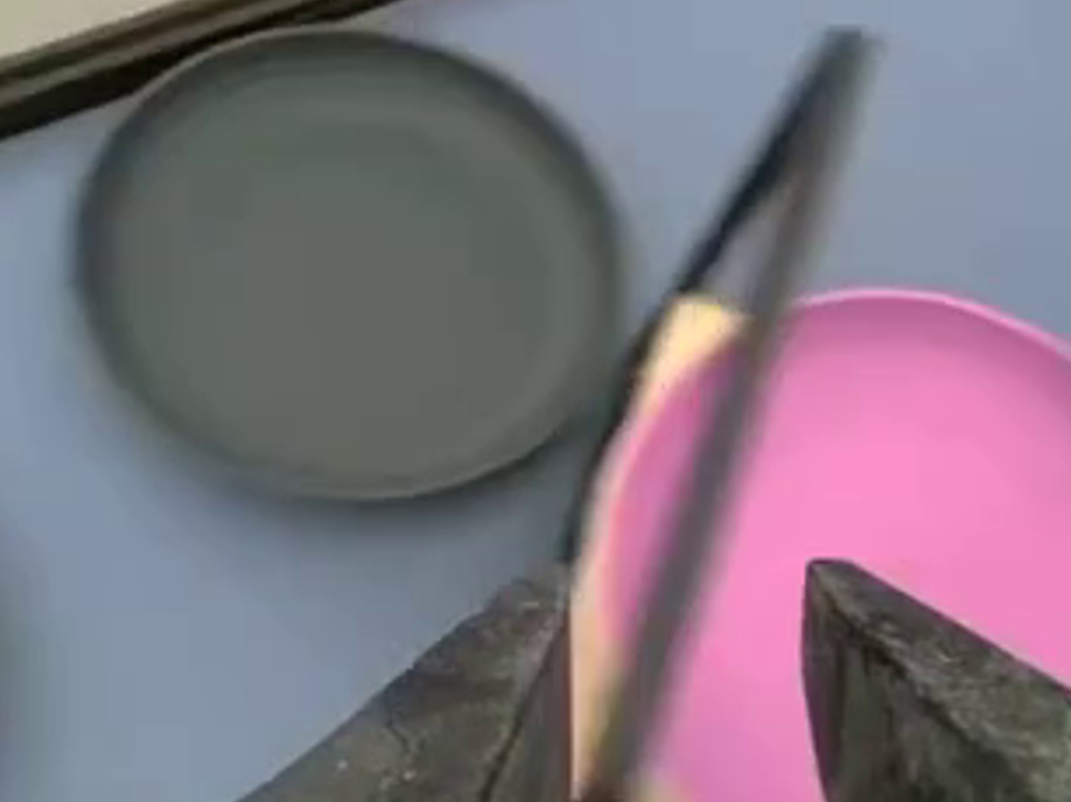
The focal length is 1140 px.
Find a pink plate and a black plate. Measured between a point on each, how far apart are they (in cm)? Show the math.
Pink plate: at (957, 467), depth ≈ 36.7 cm
Black plate: at (351, 243), depth ≈ 42.5 cm
Offset in the image plane ≈ 22.4 cm
Depth offset = 42.5 - 36.7 = 5.8 cm
Straight-line distance = √(offset in the image plane² + depth offset²) = √(22.4² + 5.8²) = 23.1 cm
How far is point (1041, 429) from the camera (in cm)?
36.8
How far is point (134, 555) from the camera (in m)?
0.369
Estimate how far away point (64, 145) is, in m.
0.424
